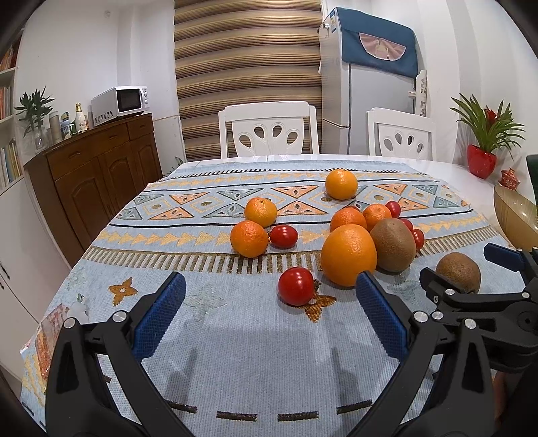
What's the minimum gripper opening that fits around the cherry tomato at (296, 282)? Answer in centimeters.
3 centimeters
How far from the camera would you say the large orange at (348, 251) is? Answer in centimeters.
16 centimeters
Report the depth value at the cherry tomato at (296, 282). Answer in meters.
0.16 meters
